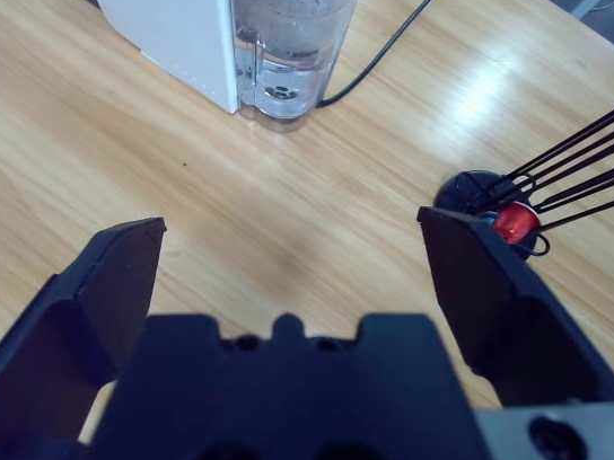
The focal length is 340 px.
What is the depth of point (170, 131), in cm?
34.7
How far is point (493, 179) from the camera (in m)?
0.360
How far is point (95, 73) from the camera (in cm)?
35.4
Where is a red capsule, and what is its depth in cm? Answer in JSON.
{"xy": [514, 222], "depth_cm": 28.2}
